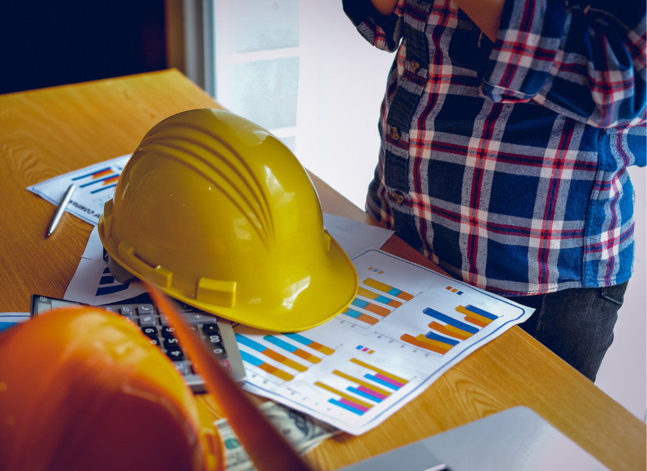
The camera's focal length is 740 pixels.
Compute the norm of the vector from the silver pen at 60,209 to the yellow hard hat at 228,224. about 30.0 cm
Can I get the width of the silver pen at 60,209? about 0.9 cm
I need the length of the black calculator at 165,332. about 19.2 cm
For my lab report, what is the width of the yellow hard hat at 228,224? about 24.2 cm
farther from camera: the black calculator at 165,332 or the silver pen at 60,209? the silver pen
